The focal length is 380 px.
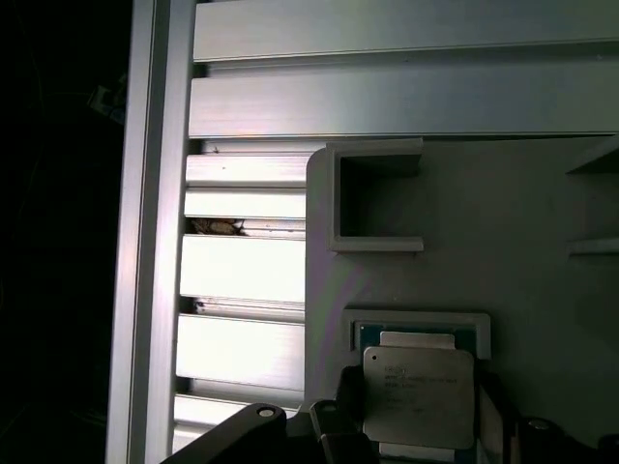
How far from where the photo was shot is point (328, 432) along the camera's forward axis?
0.089 m

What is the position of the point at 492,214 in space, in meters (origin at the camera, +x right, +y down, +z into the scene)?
(0.068, -0.009, 0.140)

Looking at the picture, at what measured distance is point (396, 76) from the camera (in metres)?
0.162

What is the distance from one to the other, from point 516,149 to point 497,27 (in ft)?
0.176

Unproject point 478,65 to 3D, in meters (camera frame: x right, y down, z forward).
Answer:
(0.069, -0.070, 0.153)

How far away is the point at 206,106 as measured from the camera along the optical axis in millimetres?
178

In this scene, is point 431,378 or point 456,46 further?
point 456,46

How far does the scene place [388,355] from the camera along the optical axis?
129 millimetres

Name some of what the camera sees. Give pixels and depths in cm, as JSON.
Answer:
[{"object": "cpu", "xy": [418, 391], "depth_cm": 12.5}, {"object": "grey plastic tray", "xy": [503, 222], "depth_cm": 14.0}]

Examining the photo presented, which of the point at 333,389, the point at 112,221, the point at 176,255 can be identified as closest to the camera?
the point at 333,389

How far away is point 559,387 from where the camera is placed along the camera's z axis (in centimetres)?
13.4

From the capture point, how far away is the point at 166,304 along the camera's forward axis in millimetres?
174

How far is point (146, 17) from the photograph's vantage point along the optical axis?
0.182 metres

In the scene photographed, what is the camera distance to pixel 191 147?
7.09 inches

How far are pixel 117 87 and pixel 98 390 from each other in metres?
0.882

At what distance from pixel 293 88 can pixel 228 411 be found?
0.482 feet

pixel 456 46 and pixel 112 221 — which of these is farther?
pixel 112 221
